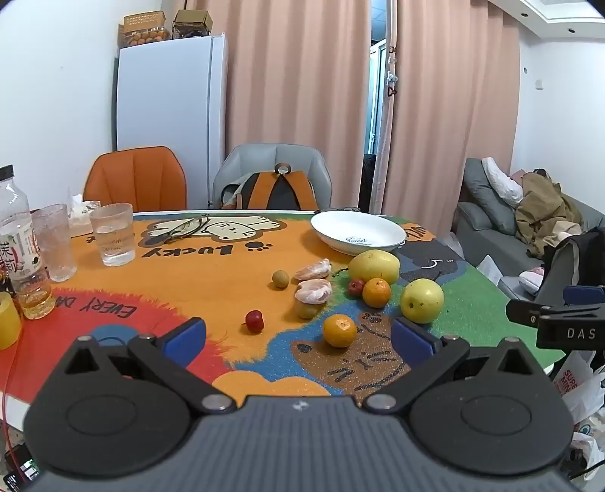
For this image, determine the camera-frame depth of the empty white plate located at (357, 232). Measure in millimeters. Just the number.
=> 627
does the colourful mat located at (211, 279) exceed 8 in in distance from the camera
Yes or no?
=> Yes.
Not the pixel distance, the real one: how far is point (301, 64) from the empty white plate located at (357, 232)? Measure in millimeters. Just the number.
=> 1401
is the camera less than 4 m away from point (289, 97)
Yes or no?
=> Yes.
